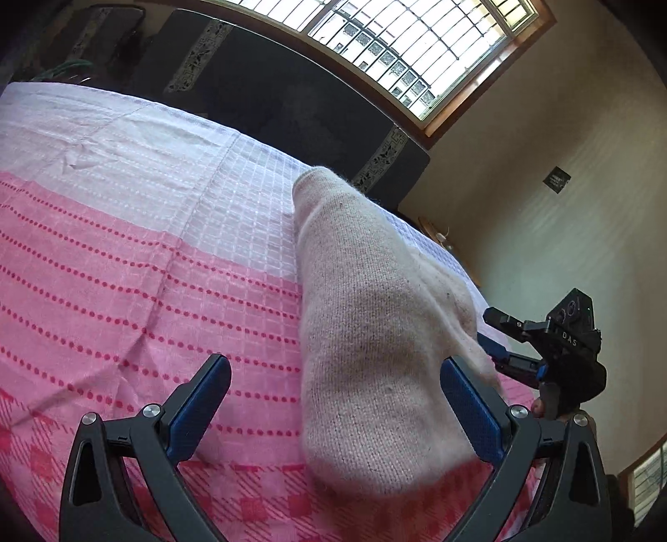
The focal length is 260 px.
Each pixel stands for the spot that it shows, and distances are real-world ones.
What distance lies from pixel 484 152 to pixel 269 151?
1662 millimetres

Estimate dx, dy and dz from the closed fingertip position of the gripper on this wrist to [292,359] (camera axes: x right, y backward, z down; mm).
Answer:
(-25, -18, 12)

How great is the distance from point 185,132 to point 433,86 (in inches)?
66.26

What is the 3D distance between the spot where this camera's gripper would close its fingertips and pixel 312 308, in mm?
25

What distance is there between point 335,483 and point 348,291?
0.09 meters

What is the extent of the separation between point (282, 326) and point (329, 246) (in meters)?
0.06

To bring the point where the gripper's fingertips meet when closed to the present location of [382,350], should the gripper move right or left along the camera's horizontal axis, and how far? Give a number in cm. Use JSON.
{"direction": "right", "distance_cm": 2.3}

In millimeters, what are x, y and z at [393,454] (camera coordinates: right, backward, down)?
(23, -84, 69)

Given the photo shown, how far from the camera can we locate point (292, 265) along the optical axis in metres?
0.20

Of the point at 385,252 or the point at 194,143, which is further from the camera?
the point at 194,143

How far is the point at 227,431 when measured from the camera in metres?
0.10

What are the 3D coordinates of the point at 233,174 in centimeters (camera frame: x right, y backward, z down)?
(-10.8, -24.3, -11.6)

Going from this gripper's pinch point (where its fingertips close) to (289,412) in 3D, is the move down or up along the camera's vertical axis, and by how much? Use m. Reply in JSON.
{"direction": "down", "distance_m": 0.034}

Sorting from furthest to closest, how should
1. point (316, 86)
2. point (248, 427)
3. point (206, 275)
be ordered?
1. point (316, 86)
2. point (206, 275)
3. point (248, 427)

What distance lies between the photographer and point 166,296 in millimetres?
118

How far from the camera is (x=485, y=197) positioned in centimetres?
157.9

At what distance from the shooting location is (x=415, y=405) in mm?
104

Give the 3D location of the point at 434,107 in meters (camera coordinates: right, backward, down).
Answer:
(0.626, -1.247, -1.101)

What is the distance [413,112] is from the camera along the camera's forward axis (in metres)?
1.34

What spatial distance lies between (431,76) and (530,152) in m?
0.91

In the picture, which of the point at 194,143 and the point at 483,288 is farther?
the point at 483,288

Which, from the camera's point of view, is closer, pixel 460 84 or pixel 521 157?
pixel 460 84

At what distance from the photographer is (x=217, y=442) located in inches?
3.45

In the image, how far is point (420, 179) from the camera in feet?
4.80

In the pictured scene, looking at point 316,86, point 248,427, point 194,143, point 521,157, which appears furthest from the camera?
point 521,157

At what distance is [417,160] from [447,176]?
0.42 m

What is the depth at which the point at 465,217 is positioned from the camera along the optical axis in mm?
1697
